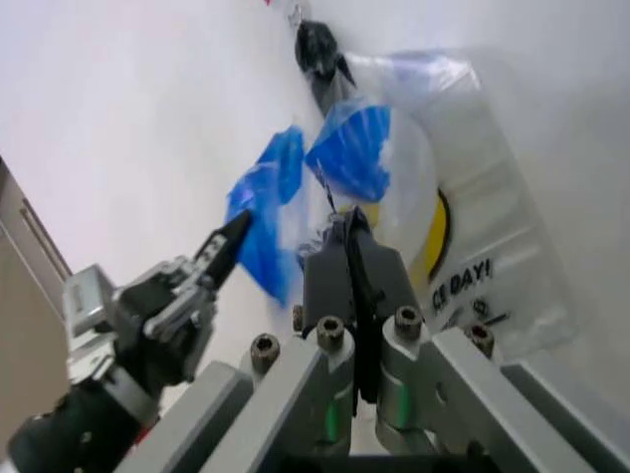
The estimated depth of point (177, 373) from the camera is 24.9 centimeters.
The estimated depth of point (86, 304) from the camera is 23.5 centimeters.
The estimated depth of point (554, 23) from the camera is 32.9 centimeters.
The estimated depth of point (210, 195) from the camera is 57.9 centimeters.
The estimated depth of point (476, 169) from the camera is 37.7 centimeters.
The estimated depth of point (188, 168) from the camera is 58.1 centimeters.
